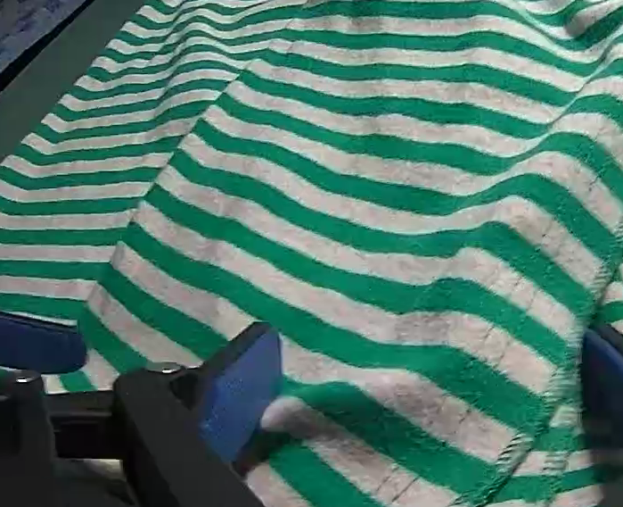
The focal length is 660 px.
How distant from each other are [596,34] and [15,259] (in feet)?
0.883

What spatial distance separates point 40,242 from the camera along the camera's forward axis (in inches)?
11.58

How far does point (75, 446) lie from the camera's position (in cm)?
10.2

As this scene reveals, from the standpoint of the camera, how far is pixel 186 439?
0.278ft

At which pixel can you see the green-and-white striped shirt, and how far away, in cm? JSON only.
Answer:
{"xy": [440, 128], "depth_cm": 21.8}

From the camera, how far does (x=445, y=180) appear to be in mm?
202

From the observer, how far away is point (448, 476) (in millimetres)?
129

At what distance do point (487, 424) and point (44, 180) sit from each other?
280mm

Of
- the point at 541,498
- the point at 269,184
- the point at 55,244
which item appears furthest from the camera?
the point at 55,244

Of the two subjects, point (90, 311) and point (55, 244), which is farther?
point (55, 244)

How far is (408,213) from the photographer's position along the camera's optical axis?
20.1 centimetres

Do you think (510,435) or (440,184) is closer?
(510,435)

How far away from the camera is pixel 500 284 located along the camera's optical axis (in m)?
0.149

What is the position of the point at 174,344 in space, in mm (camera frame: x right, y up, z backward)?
(-42, -28, -199)

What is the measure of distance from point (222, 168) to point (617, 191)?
0.148m

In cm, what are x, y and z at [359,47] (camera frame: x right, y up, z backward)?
(2.0, 9.0, -28.1)

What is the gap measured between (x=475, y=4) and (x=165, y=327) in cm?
17.1

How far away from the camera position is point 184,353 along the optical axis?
19.4 cm
